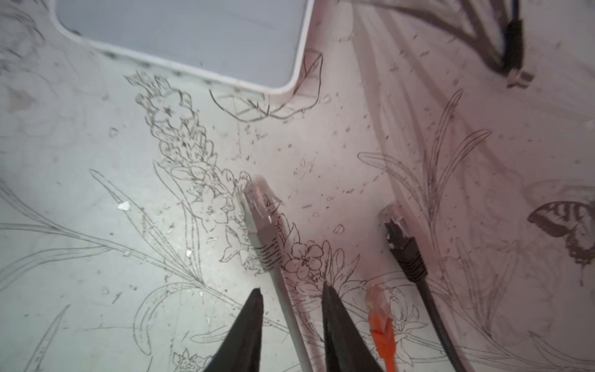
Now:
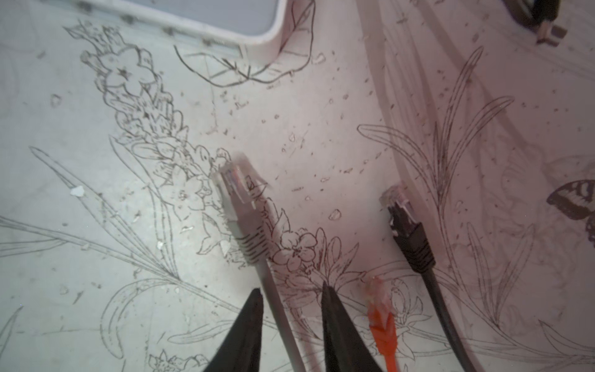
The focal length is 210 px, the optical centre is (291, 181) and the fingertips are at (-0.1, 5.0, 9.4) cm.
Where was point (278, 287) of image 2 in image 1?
[289, 293]
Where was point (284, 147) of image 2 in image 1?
[295, 170]
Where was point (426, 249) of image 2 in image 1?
[419, 260]
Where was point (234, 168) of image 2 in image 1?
[254, 188]
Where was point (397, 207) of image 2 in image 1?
[392, 223]
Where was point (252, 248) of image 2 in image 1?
[268, 257]
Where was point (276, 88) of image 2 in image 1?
[290, 123]
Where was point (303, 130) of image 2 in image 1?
[312, 157]
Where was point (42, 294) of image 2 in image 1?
[87, 294]
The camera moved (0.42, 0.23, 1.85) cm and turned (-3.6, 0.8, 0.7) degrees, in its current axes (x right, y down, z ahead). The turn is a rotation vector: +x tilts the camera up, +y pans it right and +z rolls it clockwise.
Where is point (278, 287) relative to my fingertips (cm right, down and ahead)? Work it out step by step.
Match in image 1: (289, 293)
Lens distortion: small, but non-square pixels can throw off triangulation
Estimated depth ≈ 11.1 cm
Right of the camera ≈ -0.7 cm
Down from the camera ≈ 5.3 cm
Offset = (right, down, depth) - fingertips = (-0.7, 5.3, 11.1) - (-0.1, 5.0, 9.4) = (-0.6, 0.3, 1.7) cm
Would closing now pinch that exact spot? maybe
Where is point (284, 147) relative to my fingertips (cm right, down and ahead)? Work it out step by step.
Match in image 1: (295, 170)
Lens distortion: small, but non-square pixels can throw off triangulation
Estimated depth ≈ 10.1 cm
Right of the camera = (x - centre x) * depth / focal length = (284 - 291) * 10.1 / 210 = -0.3 cm
Down from the camera = (y - centre y) * depth / focal length = (147 - 181) * 10.1 / 210 = -1.6 cm
Offset = (right, down, depth) - fingertips = (-0.3, -1.6, 10.1) - (-0.1, 5.0, 9.4) = (-0.2, -6.6, 0.7) cm
Would closing now pinch that exact spot? no
